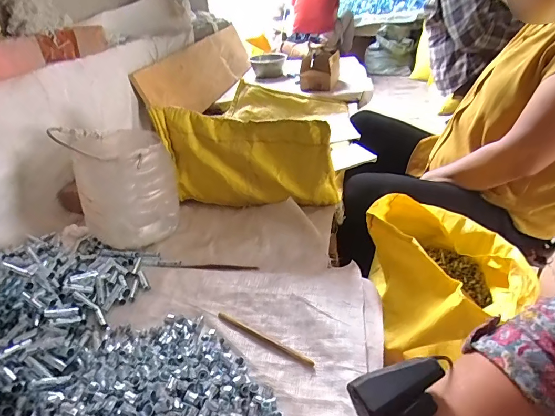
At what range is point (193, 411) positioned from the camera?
0.351 meters

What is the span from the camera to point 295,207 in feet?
2.141

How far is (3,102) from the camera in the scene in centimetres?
57.4

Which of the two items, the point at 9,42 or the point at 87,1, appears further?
the point at 87,1

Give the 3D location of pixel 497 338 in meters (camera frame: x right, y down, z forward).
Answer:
(0.187, 0.111, 0.313)

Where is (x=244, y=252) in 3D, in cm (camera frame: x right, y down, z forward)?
(-5.6, 7.4, 61.5)

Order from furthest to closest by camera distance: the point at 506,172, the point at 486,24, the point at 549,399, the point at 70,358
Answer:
the point at 486,24
the point at 506,172
the point at 70,358
the point at 549,399

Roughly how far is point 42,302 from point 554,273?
4.600ft

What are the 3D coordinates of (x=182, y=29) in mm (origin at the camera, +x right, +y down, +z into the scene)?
(-266, -502, 1035)

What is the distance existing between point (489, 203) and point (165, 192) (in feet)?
2.218

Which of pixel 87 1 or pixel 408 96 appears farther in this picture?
pixel 408 96

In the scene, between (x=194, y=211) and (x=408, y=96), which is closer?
(x=194, y=211)

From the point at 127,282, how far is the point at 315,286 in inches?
11.06

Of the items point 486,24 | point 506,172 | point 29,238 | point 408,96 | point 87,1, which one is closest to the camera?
point 29,238

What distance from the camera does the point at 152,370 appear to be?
0.386 meters

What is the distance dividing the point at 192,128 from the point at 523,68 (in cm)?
65.5

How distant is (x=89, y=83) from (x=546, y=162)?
0.917m

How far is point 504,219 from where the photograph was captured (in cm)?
80.4

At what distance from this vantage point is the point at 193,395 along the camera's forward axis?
36.7cm

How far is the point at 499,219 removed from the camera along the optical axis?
0.808 metres

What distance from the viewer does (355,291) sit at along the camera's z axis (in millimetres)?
502

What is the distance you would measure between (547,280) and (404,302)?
3.011 feet

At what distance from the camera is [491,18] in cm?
136.8
